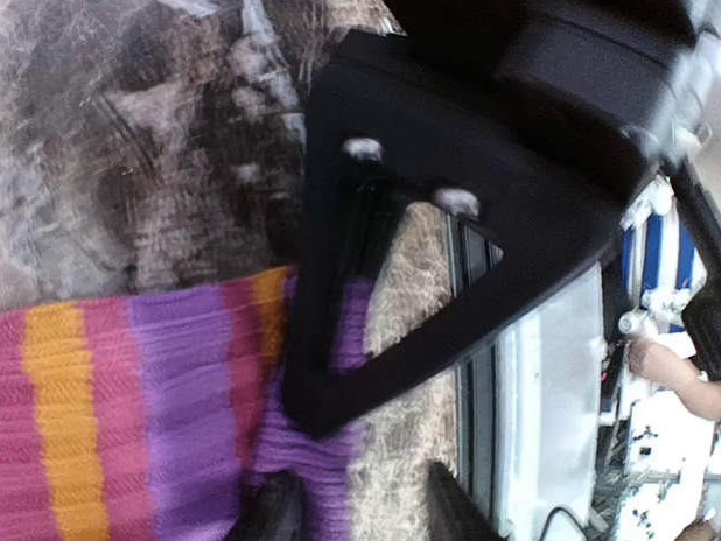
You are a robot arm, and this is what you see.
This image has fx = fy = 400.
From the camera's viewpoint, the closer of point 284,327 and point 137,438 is point 137,438.
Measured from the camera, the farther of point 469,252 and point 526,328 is point 526,328.
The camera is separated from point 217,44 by nine centimetres.
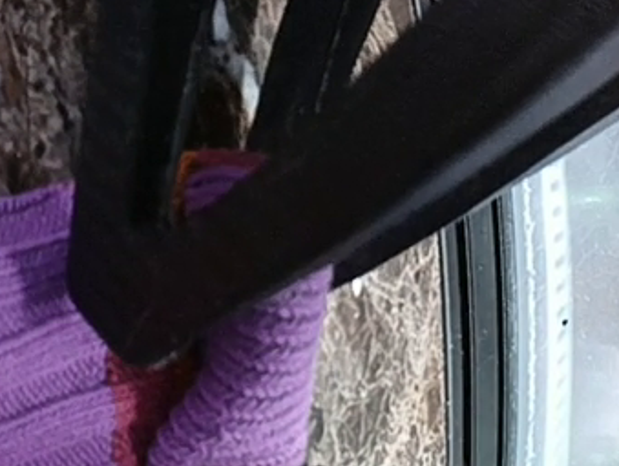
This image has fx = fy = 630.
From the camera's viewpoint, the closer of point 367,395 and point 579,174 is point 367,395.
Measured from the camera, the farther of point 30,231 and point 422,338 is point 422,338.
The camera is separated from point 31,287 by seven centimetres.
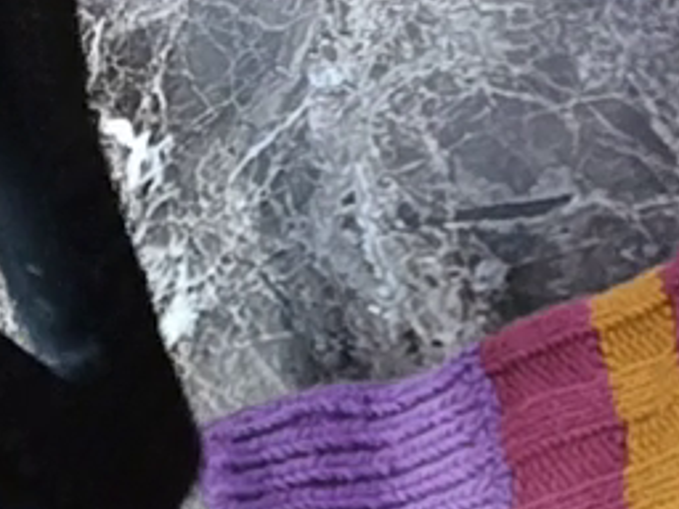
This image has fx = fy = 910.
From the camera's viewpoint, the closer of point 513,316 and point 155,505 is point 155,505.
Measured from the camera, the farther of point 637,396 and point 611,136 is point 611,136.
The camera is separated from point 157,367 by eight centimetres.
